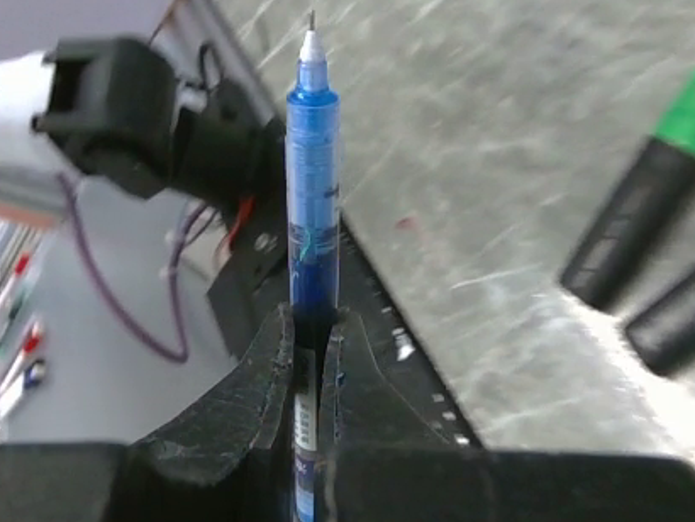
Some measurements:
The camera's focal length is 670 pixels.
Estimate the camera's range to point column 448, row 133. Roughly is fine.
Roughly 0.37m from the viewpoint.
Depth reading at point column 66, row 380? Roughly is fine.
0.66m.
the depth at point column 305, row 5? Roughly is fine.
I'd say 0.51m.
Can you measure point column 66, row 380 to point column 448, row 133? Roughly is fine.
Just about 0.48m.
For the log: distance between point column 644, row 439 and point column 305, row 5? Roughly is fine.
Approximately 0.40m.
